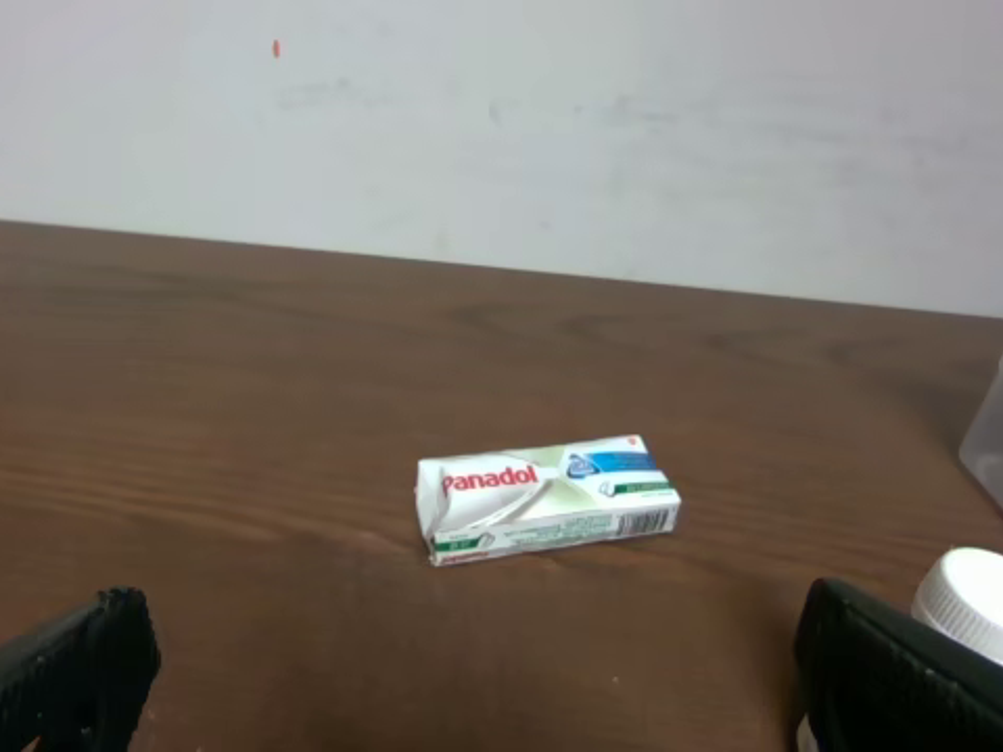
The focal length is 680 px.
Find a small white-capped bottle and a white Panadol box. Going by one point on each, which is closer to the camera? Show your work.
Small white-capped bottle: pixel (987, 613), depth ≈ 17.3 cm
White Panadol box: pixel (544, 502), depth ≈ 31.8 cm
Comparison: 17.3 < 31.8
Closer: small white-capped bottle
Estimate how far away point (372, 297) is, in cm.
54.7
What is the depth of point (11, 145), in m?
0.589
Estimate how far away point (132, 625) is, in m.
0.091
